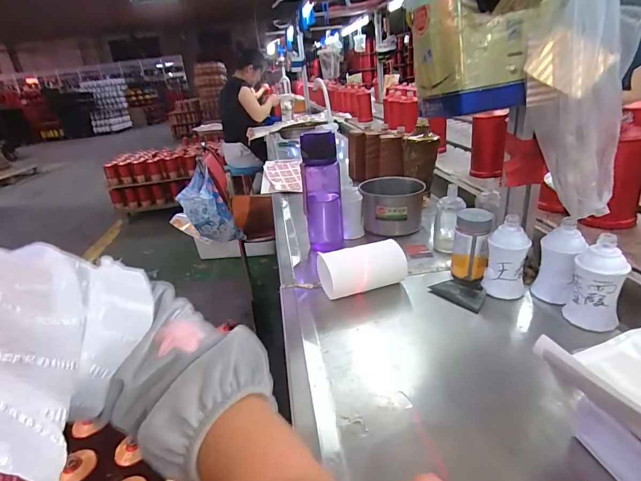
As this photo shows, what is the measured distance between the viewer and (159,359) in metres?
0.26

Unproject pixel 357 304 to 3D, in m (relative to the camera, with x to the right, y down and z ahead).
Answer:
(0.057, 0.098, 0.574)

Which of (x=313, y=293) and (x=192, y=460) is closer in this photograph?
(x=192, y=460)

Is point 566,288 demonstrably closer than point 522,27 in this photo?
No

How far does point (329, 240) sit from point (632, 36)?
541mm

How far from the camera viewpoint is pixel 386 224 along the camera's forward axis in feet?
2.52

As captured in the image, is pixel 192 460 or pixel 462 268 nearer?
pixel 192 460

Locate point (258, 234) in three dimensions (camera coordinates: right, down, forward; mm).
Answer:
(-267, -24, 1595)

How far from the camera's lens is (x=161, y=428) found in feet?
0.76

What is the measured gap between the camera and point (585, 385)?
0.27 meters

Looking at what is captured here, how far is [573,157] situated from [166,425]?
506 mm

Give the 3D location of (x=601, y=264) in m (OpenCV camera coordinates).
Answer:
(0.339, 0.029, 0.450)

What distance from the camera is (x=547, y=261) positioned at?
0.53m

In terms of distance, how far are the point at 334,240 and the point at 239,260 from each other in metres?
1.64

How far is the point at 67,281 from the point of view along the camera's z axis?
9.92 inches

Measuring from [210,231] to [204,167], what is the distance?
0.24 meters

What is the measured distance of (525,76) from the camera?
44.7 cm

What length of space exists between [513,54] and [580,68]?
0.07 m

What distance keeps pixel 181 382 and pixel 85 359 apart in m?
0.06

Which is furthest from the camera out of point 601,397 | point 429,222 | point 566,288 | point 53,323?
point 429,222

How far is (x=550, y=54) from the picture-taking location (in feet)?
1.43

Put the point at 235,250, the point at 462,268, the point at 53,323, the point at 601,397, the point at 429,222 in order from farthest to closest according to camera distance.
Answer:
the point at 235,250, the point at 429,222, the point at 462,268, the point at 601,397, the point at 53,323

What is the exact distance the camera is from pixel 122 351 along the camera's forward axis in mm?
258
